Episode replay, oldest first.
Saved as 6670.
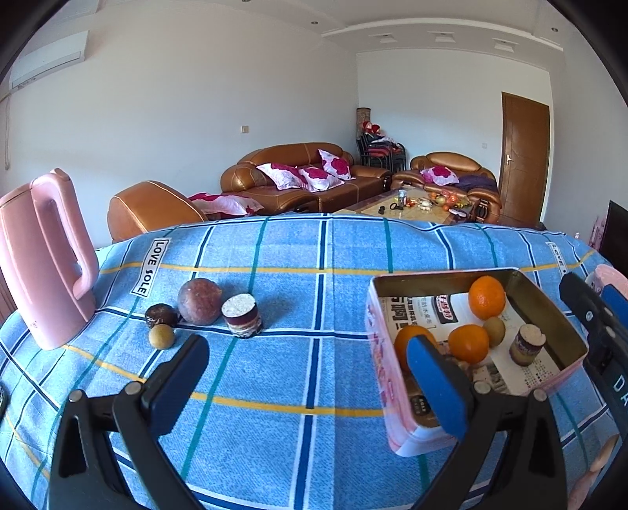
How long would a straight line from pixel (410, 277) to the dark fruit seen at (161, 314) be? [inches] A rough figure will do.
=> Best guess: 10 inches.
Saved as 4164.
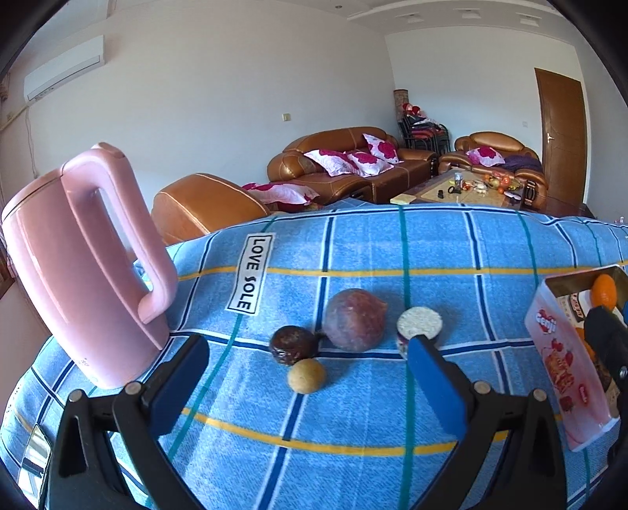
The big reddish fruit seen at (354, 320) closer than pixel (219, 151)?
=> Yep
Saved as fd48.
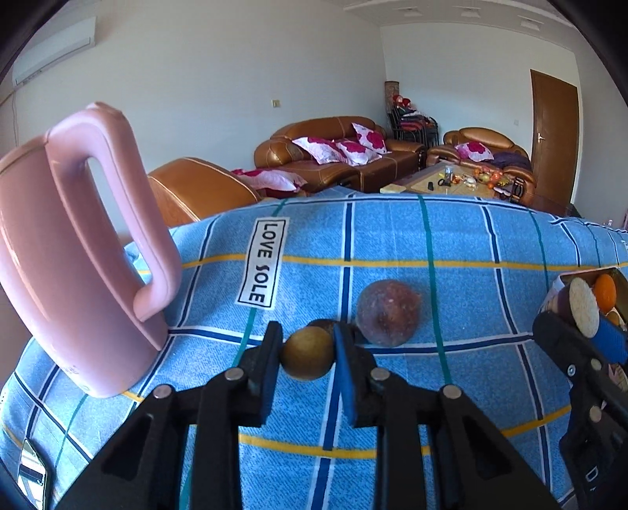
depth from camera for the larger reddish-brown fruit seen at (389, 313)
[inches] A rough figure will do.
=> Its depth is about 6 inches.
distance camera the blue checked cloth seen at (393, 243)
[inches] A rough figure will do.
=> Looks like 8 inches.
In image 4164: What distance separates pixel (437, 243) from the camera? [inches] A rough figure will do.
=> The depth is 8 inches.
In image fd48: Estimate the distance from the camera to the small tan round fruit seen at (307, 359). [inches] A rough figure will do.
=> Close to 4 inches.
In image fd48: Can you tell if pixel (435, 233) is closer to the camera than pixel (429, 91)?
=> Yep
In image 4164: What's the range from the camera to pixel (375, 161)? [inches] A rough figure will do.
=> Around 86 inches.
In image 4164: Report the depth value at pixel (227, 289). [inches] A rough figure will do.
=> I'd estimate 10 inches.
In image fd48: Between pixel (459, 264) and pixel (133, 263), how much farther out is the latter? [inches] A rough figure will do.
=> Around 4 inches deeper.
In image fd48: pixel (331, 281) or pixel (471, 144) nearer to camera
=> Looks like pixel (331, 281).
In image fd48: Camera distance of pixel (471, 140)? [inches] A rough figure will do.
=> 98 inches or so.
